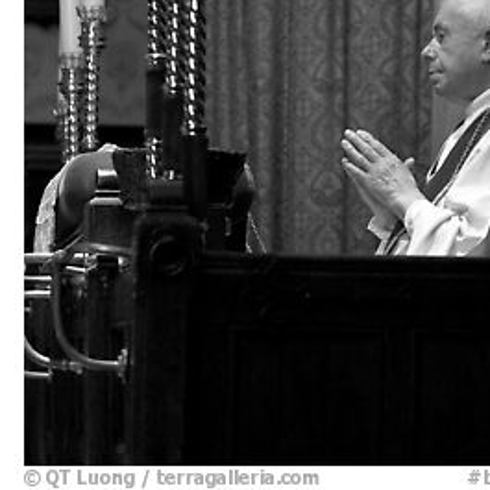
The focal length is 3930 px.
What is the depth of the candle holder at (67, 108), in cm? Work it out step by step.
Endpoints: (69, 56), (67, 160)
Real size: about 33.7 cm
Size in pixels = sqrt((69 - 67)^2 + (160 - 56)^2) = 104 px
Distance from the camera = focal length * real size / size in pixels = 3930 * 33.7 / 104 = 1273.5 cm
